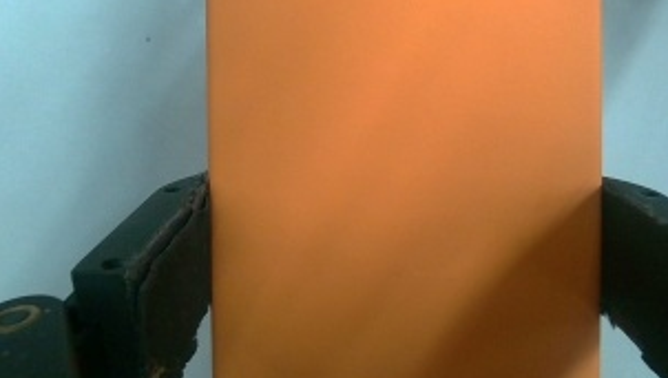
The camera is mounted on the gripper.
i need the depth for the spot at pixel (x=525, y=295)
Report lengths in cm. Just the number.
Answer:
8.0
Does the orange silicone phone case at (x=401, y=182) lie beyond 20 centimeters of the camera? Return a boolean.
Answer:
false
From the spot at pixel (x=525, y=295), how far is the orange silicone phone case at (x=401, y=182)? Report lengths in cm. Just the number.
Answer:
2.9
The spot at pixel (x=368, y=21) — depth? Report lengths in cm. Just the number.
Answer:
7.8
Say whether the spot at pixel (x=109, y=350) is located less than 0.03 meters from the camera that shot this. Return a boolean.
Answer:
false
